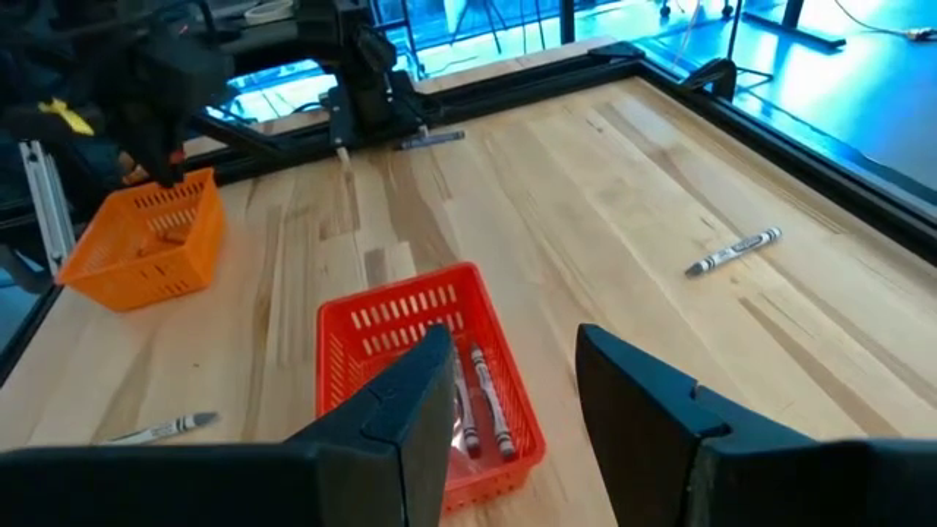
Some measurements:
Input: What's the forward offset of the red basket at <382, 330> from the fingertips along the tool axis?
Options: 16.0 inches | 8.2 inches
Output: 8.2 inches
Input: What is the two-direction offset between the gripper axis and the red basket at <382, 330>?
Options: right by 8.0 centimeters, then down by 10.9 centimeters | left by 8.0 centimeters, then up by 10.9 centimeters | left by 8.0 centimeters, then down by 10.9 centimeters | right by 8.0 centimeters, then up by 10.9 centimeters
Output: left by 8.0 centimeters, then down by 10.9 centimeters
